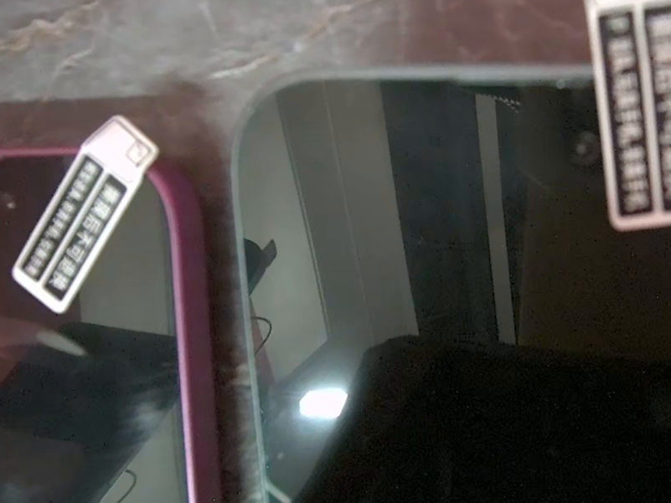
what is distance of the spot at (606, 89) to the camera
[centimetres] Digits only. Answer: 7.2
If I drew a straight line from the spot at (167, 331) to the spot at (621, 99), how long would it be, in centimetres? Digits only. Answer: 7.8
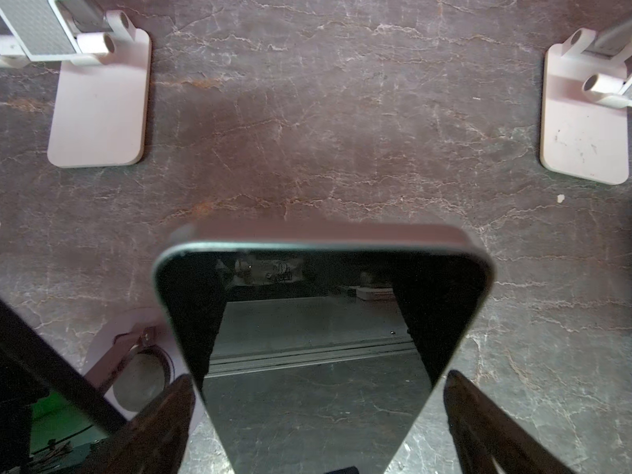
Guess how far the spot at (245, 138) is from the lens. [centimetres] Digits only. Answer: 20.8
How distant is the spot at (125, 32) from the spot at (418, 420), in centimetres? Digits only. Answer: 33.4
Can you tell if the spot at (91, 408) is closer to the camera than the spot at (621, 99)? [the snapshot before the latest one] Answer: no
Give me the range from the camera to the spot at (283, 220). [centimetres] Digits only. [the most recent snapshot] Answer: 19.6
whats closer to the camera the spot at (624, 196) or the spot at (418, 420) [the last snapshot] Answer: spot at (418, 420)
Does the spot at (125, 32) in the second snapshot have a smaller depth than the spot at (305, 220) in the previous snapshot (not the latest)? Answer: no
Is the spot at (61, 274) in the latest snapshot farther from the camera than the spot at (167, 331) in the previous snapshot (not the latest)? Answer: yes
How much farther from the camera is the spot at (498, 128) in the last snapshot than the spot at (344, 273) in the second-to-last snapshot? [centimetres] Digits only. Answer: 12.4
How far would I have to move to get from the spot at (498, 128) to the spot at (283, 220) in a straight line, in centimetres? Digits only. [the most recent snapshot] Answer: 18.7
